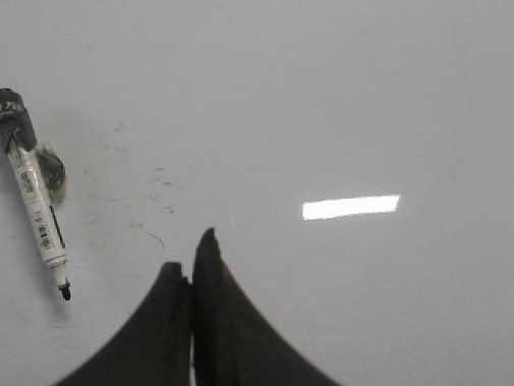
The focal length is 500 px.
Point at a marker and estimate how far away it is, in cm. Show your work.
Location: (13, 124)
Edge pixels: (0, 88), (69, 285)
Span in the image = √((69 - 0)² + (285 - 88)²) = 209 px
Real span ≈ 13.1 cm
Depth = focal length × real span / span in the image = 500 × 13.1 / 209 = 31.3 cm
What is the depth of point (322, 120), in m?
0.338
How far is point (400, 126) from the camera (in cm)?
33.7
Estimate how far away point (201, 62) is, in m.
0.344
